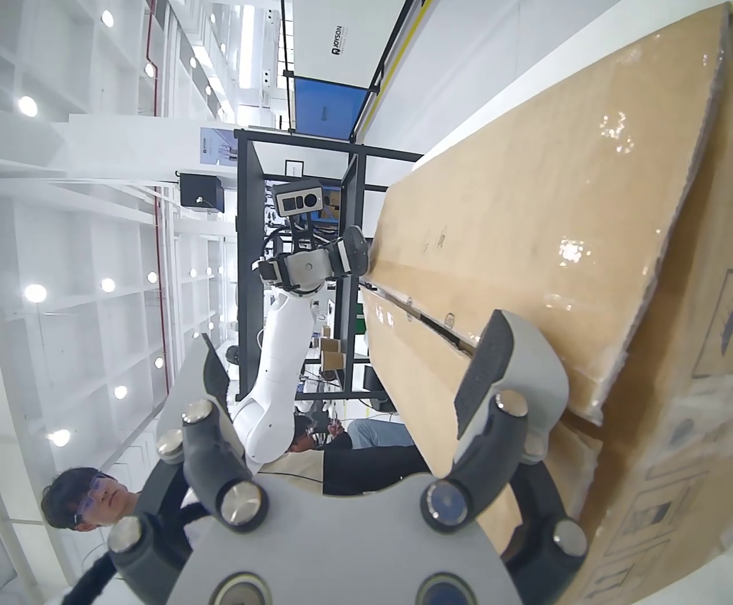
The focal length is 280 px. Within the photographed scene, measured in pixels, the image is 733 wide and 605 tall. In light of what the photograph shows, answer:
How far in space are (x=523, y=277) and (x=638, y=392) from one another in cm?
5.5

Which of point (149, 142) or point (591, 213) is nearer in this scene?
point (591, 213)

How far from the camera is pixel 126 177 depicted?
3049 millimetres

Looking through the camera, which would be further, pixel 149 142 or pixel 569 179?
pixel 149 142

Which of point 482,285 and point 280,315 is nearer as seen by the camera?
point 482,285

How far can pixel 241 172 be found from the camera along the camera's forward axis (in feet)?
2.492

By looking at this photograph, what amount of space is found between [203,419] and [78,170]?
4426 millimetres

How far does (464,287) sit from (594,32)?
31.3 cm

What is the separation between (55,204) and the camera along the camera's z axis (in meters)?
3.239

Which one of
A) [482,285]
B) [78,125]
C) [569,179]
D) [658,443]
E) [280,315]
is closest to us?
[658,443]

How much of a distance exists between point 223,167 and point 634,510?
12.824 ft

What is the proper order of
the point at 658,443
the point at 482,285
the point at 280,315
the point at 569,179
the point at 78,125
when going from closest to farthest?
the point at 658,443
the point at 569,179
the point at 482,285
the point at 280,315
the point at 78,125

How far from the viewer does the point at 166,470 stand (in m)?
0.073

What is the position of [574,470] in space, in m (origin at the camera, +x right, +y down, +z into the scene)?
(0.069, 0.052, 0.086)

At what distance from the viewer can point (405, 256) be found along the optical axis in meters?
0.244

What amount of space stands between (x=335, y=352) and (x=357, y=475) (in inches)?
19.38

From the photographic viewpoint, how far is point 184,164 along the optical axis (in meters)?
3.071

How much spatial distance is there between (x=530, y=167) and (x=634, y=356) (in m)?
0.083

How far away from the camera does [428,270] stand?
198mm

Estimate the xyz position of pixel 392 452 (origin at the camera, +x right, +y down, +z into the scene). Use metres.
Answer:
(0.136, 0.595, 1.135)

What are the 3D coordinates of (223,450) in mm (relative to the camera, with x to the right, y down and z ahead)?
(-35, 37, 71)

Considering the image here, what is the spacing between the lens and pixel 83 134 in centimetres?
274.5

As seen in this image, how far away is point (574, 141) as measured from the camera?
0.093 m
